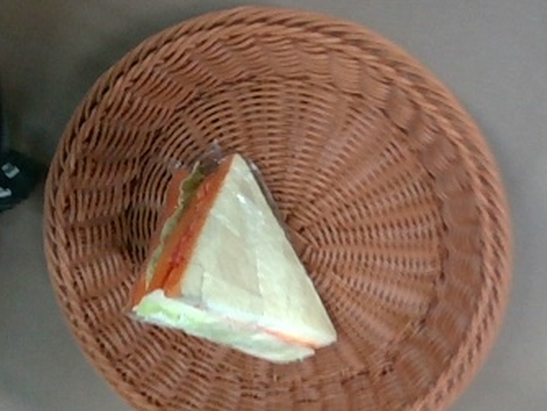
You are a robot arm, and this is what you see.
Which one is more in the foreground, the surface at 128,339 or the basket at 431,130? basket at 431,130
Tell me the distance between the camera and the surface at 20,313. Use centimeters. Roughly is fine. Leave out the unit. 51
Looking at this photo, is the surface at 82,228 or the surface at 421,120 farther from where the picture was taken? surface at 82,228
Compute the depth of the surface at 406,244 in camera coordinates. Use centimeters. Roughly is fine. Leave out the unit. 42
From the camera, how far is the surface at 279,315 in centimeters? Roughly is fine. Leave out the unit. 38
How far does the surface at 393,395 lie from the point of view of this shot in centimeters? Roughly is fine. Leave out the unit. 42
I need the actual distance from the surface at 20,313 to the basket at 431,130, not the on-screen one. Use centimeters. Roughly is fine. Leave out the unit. 34
